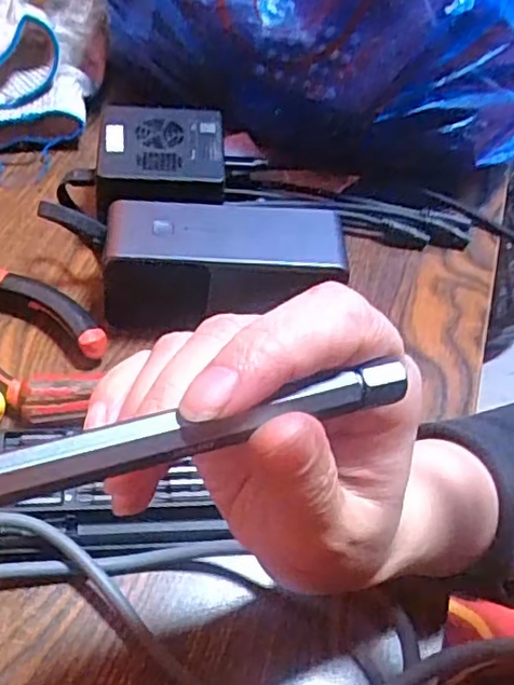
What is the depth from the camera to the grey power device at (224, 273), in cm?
36.7
